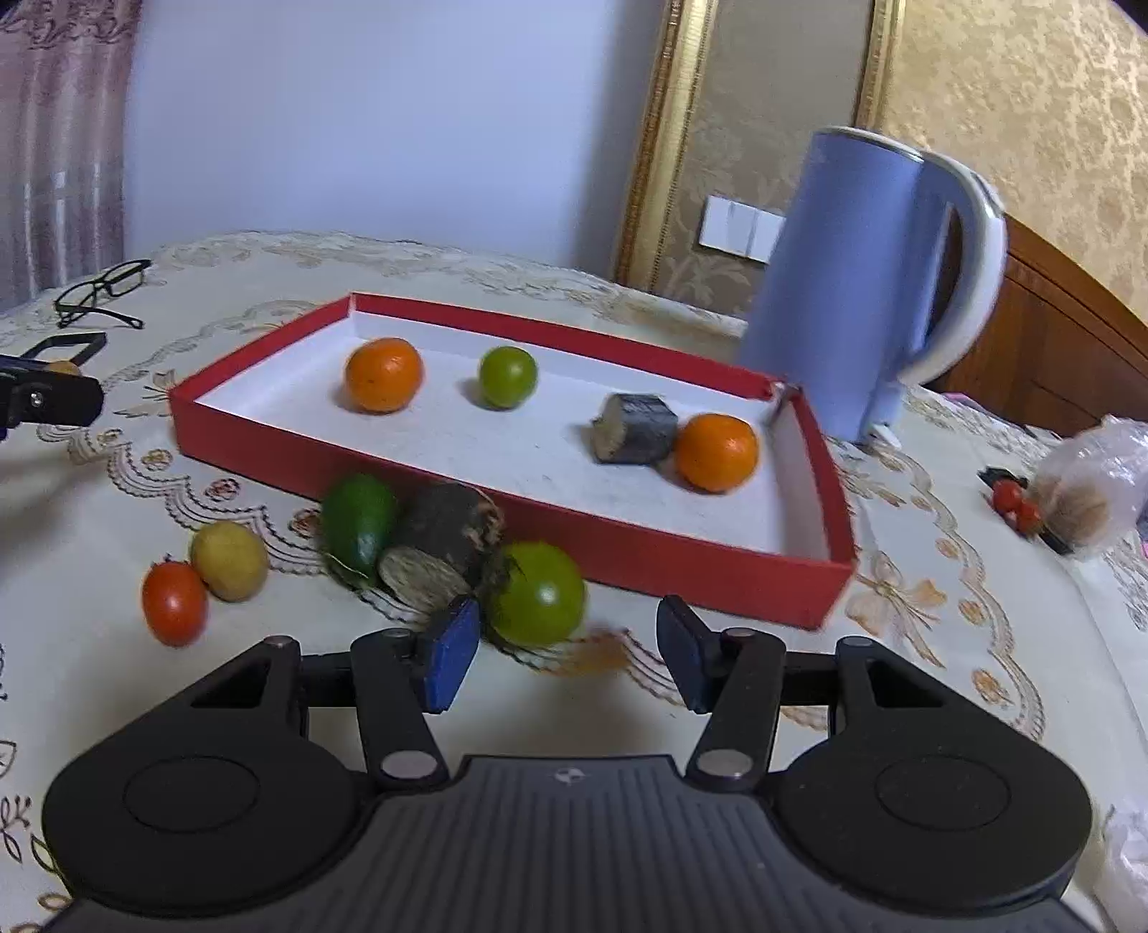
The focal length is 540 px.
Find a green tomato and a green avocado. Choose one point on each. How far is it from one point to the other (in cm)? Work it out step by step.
Green tomato: at (508, 370), depth ≈ 28.9 cm
Green avocado: at (360, 507), depth ≈ 17.9 cm
Gap in the image plane ≈ 8.0 cm
Depth gap = 28.9 - 17.9 = 11.0 cm
Distance = sqrt(gap in the image plane^2 + depth gap^2) = sqrt(8.0^2 + 11.0^2) = 13.6 cm
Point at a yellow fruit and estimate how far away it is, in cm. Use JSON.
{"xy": [229, 555], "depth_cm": 15.1}
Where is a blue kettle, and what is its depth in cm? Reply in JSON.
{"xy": [839, 316], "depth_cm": 33.1}
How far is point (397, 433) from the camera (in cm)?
26.6
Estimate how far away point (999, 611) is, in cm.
22.0
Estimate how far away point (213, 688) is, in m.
0.07
